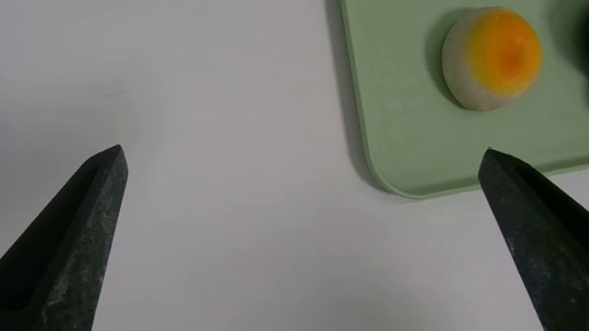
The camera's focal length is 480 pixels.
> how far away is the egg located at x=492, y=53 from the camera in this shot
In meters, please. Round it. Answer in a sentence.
From where the picture was taken, the egg located at x=492, y=53 is about 0.29 meters away.
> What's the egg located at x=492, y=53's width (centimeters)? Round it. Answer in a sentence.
To grasp the egg located at x=492, y=53, the gripper must open about 6 centimeters.
